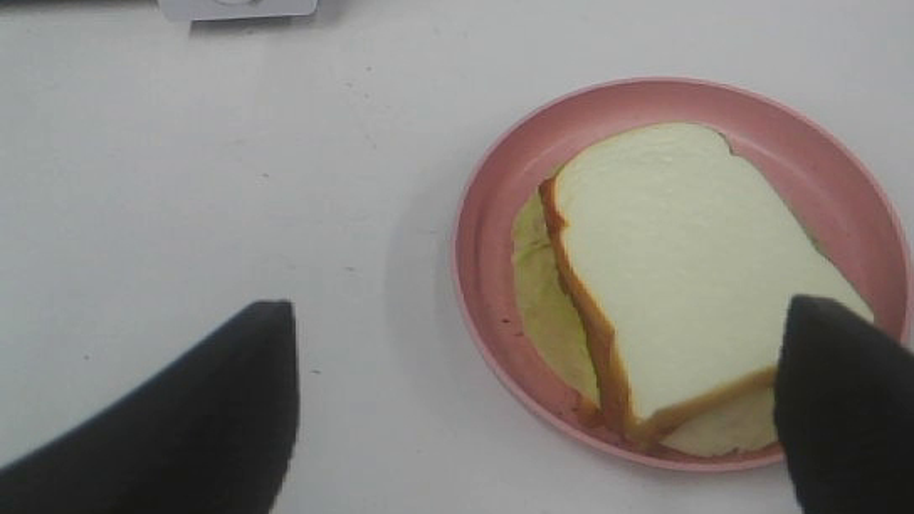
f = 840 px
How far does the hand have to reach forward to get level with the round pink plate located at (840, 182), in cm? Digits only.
27.7
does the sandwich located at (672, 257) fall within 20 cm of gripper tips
No
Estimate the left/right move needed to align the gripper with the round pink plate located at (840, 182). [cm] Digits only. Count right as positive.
15.6
